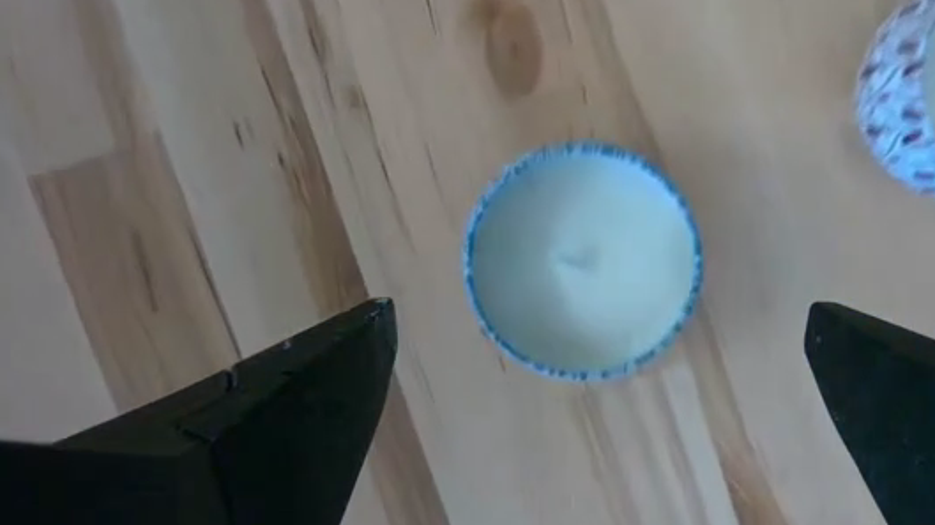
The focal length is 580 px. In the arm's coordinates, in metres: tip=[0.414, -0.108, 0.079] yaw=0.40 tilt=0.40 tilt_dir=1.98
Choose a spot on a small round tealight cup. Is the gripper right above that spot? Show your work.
Small round tealight cup: at (580, 251)
Where the gripper would land: (591, 319)
Offset right in the image ≈ -0.002 m
Offset up in the image ≈ 0.017 m
Image right, in the arm's axes = (cos(yaw), sin(yaw)) = (cos(0.40), sin(0.40)) = (0.921, 0.389)
Image up, in the arm's axes = (-sin(yaw), cos(yaw)) = (-0.389, 0.921)
Move = offset right × image right + offset up × image up = -0.002 × (0.921, 0.389) + 0.017 × (-0.389, 0.921) = (-0.008, 0.015) m
Goal = tip + move = (0.414, -0.108) + (-0.008, 0.015) = (0.406, -0.093) m
Distance to move = √((-0.008)² + 0.015²) = 0.017 m
Lined up (within 0.02 m)? 0.017 < 0.02, so yes
